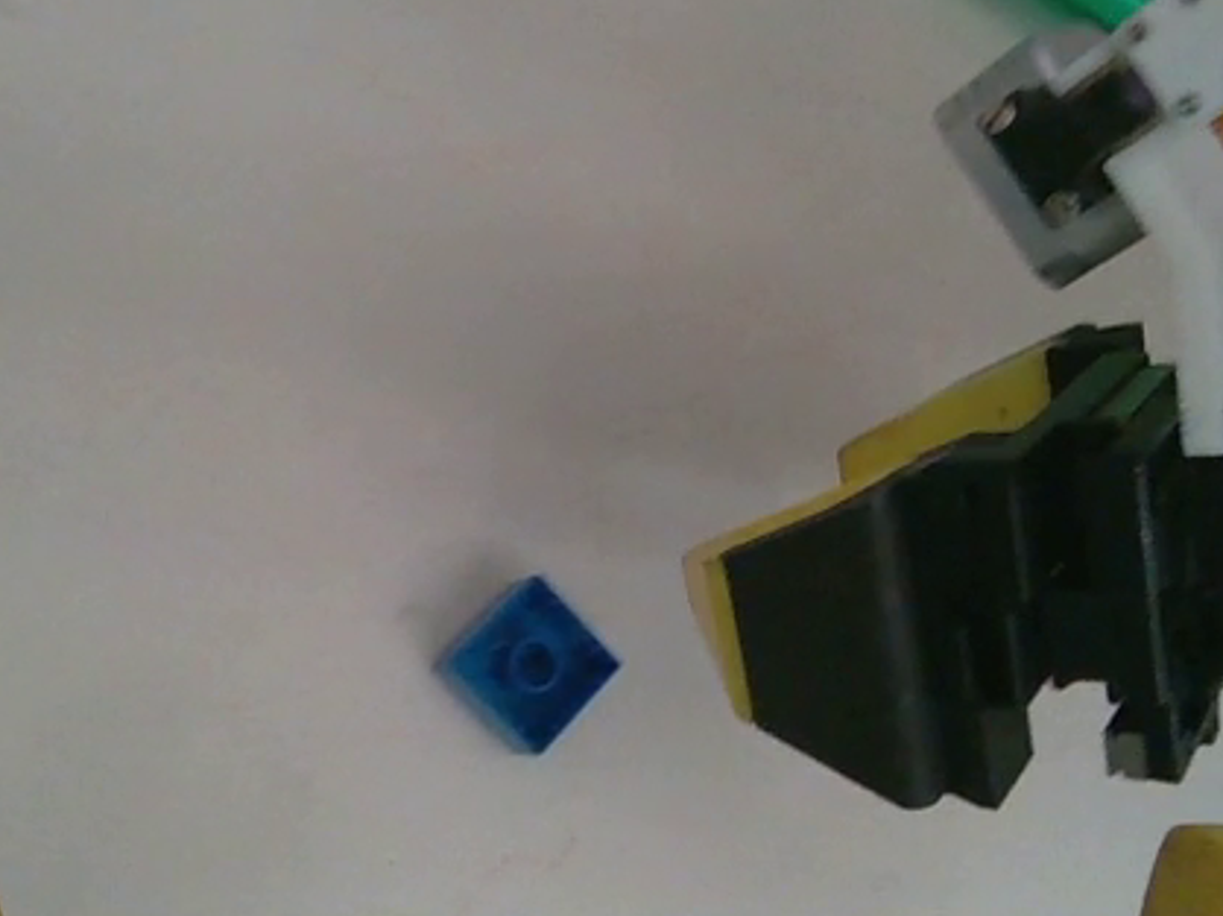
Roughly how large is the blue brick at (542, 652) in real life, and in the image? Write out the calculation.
Actual size ≈ 3.4 cm
Endpoints: (482, 713), (579, 616)
Size in pixels = √((579 - 482)² + (713 - 616)²) = 137 px
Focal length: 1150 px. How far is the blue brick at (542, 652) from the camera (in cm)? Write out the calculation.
Depth = focal length · actual size / size in pixels = 1150 · 3.4 / 137 = 28.5 cm
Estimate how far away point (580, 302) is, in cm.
33.0
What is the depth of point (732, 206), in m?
0.356
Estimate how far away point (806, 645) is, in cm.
20.5
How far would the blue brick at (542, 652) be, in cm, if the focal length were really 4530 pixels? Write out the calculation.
Depth = focal length · actual size / size in pixels = 4530 · 3.4 / 137 = 112.4 cm
